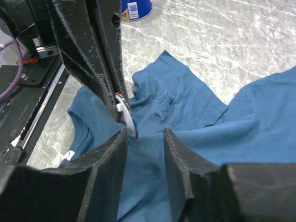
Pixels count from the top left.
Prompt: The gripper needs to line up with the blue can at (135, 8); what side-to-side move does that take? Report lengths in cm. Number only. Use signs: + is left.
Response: 3.8

